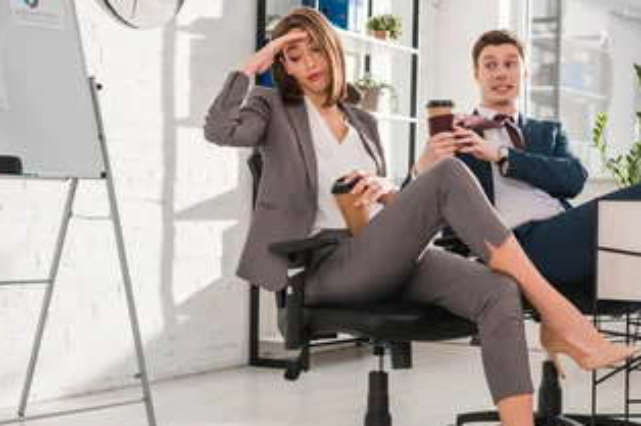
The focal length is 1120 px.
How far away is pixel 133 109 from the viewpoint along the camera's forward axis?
3978 millimetres

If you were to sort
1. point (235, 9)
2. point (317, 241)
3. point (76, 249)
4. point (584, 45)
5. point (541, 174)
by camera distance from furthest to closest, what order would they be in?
point (584, 45)
point (235, 9)
point (76, 249)
point (541, 174)
point (317, 241)

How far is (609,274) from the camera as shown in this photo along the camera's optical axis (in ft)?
7.77

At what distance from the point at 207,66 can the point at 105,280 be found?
0.96 m

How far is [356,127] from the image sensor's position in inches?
106

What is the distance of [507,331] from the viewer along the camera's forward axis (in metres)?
2.23

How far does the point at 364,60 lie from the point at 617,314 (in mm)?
2697

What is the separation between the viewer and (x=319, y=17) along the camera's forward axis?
2.58 metres

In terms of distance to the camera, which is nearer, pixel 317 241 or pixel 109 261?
pixel 317 241

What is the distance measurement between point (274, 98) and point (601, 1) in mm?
3482

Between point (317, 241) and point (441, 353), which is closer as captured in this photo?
point (317, 241)

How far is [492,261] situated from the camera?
230 centimetres

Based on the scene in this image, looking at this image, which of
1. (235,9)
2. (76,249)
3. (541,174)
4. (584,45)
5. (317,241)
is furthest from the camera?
(584,45)

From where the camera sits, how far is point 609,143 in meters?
5.59

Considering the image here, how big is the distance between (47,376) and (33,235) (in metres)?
0.46

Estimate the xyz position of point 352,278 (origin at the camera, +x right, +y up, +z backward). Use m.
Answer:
(0.07, -0.14, -2.36)

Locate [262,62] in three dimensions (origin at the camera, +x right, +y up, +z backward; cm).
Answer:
(-13, 35, -258)

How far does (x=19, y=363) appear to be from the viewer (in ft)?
11.7

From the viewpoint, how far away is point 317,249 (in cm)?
240

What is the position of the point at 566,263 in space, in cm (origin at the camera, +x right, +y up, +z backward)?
(59, -12, -269)

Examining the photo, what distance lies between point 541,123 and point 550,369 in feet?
2.23

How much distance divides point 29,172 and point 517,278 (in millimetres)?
1407

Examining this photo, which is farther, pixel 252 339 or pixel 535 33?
pixel 535 33
